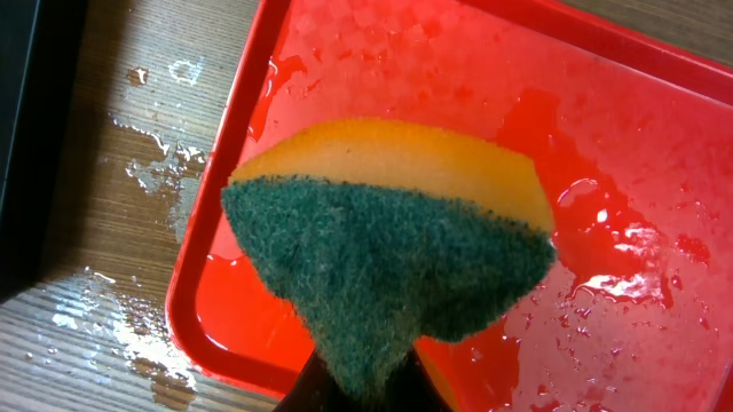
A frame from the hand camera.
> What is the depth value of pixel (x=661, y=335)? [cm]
26.4 cm
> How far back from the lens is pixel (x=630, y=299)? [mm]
261 mm
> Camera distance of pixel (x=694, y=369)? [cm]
26.7 cm
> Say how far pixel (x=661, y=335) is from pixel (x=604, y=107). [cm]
16.9 cm
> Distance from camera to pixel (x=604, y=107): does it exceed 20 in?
no
